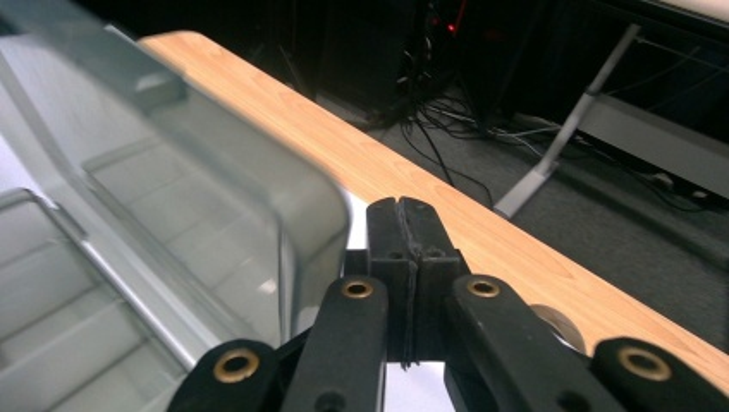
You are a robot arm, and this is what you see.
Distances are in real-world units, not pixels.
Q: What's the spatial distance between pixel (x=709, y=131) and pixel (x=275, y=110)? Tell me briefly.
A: Close to 1.56 m.
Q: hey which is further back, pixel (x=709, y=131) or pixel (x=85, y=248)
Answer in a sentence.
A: Pixel (x=709, y=131) is more distant.
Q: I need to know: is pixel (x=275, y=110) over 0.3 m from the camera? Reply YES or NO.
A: YES
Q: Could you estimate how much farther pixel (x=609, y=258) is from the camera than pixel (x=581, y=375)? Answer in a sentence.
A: My estimate is 1.23 m.
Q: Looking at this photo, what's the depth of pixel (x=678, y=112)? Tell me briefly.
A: Roughly 1.30 m.
